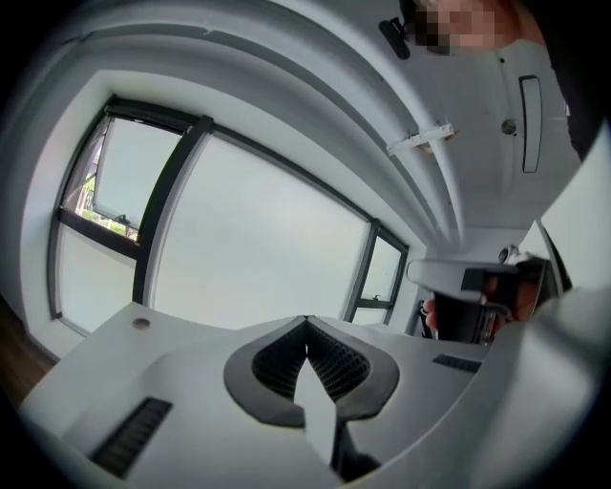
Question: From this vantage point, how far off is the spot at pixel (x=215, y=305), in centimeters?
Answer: About 79.7 cm

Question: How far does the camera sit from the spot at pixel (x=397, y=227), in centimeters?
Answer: About 134.4 cm

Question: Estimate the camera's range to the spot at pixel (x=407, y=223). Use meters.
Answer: About 1.198 m

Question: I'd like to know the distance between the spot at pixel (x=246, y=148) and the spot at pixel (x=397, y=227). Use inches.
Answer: About 59.3 in

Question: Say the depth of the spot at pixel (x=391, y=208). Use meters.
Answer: About 1.050 m

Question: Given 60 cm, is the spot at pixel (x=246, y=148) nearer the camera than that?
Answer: Nope

